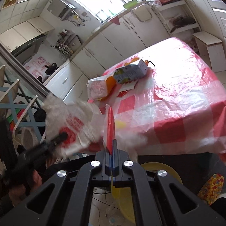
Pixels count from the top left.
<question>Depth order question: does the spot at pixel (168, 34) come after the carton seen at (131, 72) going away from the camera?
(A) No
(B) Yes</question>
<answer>B</answer>
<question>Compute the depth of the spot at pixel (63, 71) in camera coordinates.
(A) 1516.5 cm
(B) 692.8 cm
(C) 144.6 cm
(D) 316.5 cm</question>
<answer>C</answer>
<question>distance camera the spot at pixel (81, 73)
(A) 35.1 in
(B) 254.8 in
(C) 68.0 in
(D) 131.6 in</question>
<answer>C</answer>
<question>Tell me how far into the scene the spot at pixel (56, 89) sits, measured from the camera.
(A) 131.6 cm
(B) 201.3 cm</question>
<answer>A</answer>
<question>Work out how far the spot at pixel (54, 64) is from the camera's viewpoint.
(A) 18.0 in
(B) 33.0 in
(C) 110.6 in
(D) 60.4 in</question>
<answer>D</answer>
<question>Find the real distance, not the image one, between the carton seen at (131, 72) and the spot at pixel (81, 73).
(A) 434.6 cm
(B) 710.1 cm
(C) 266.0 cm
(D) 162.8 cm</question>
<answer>D</answer>
